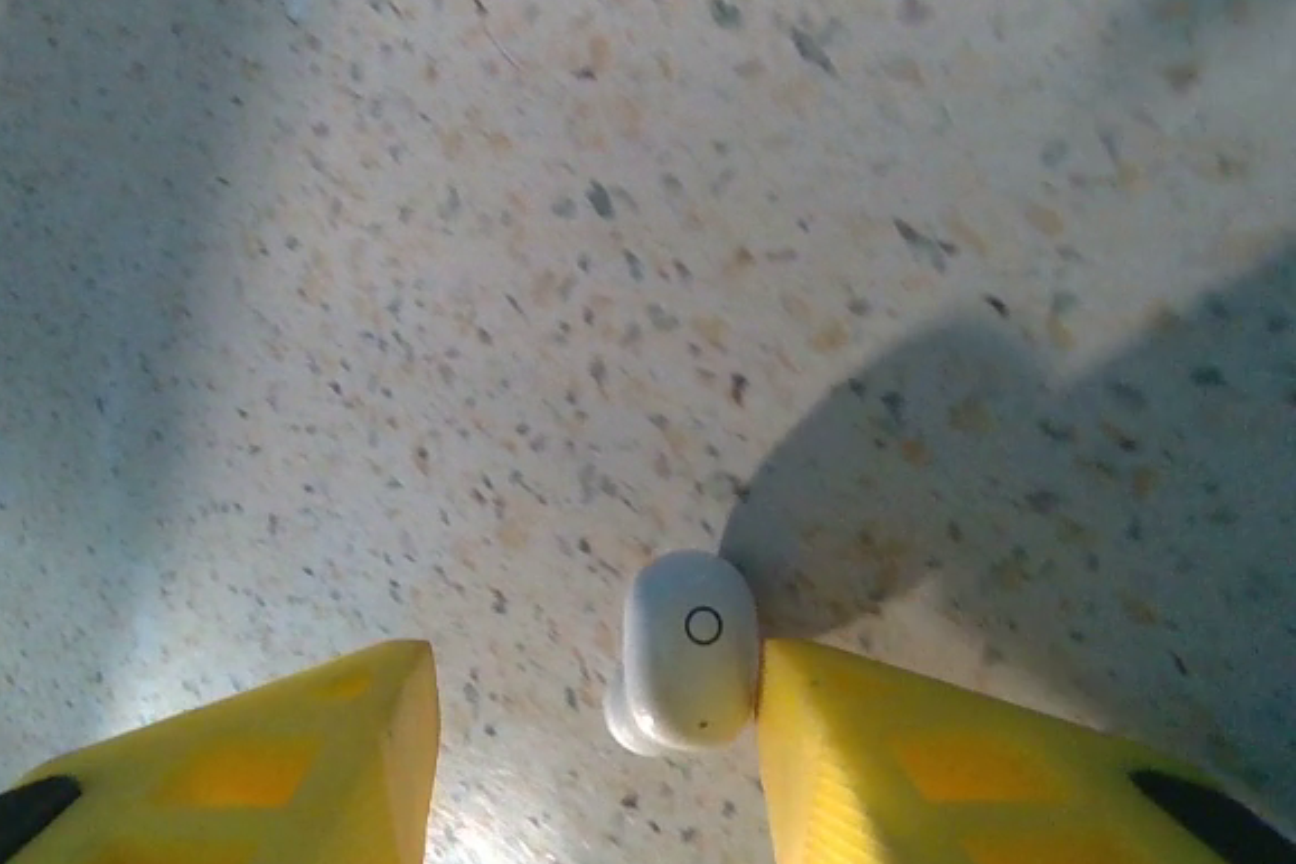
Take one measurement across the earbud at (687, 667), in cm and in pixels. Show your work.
Actual size: about 2.1 cm
Opposite edges: (676, 747), (704, 552)
Apparent size = sqrt((704 - 676)^2 + (747 - 552)^2) = 197 px
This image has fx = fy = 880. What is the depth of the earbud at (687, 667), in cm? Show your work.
Distance = focal length * actual size / apparent size = 880 * 2.1 / 197 = 9.4 cm
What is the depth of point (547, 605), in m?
0.124
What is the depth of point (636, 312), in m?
0.109
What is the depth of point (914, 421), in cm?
8.9
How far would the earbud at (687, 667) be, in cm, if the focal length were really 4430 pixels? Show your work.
Distance = focal length * actual size / apparent size = 4430 * 2.1 / 197 = 47.2 cm
